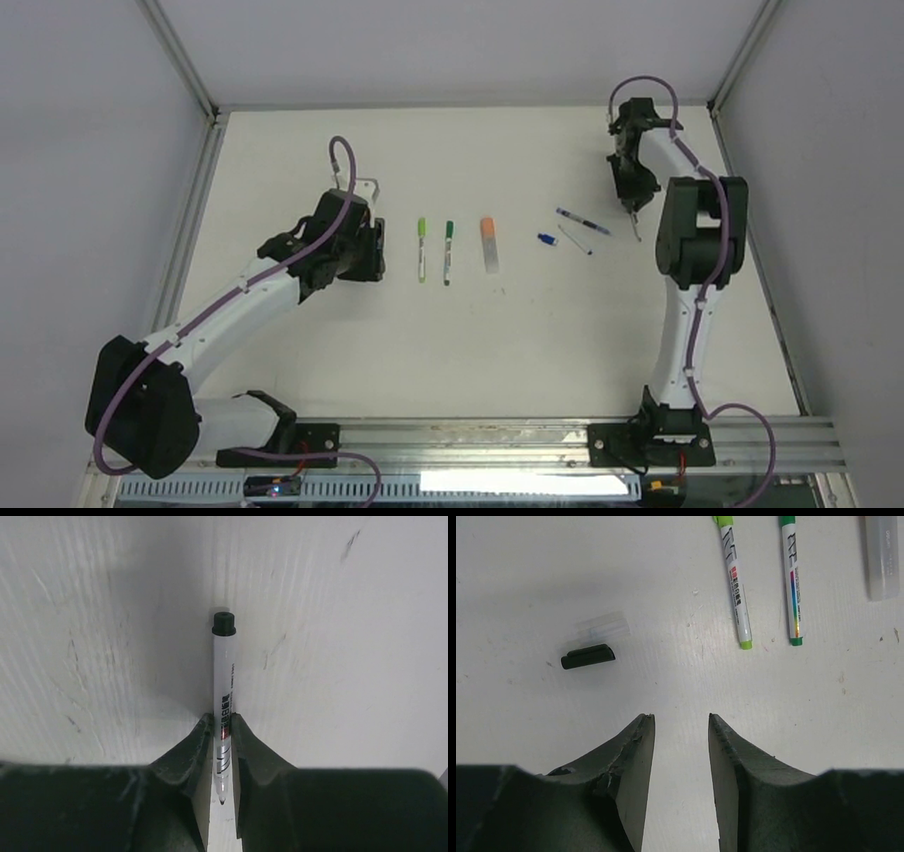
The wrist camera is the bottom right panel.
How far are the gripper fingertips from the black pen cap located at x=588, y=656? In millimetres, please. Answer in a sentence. The black pen cap located at x=588, y=656 is located 110 millimetres from the end effector's fingertips.
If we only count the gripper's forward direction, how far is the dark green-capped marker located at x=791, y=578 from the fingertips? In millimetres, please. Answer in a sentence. Looking down the gripper's axis, the fingertips are behind the dark green-capped marker located at x=791, y=578 by 136 millimetres.
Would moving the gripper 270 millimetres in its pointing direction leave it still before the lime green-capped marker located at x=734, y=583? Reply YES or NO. NO
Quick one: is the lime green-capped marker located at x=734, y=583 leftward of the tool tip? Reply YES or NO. NO
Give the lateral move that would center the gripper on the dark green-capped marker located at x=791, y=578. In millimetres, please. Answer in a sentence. I need to move sideways to line up with the dark green-capped marker located at x=791, y=578, and the move is 92 millimetres right.
